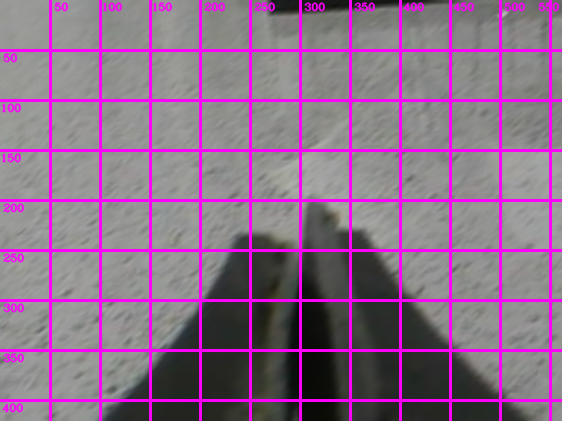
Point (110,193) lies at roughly 38.9 cm from the camera.
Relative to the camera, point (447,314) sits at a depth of 29.9 cm.
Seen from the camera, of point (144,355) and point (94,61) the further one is point (94,61).
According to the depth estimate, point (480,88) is 46.2 cm from the camera.
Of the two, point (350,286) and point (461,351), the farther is point (461,351).
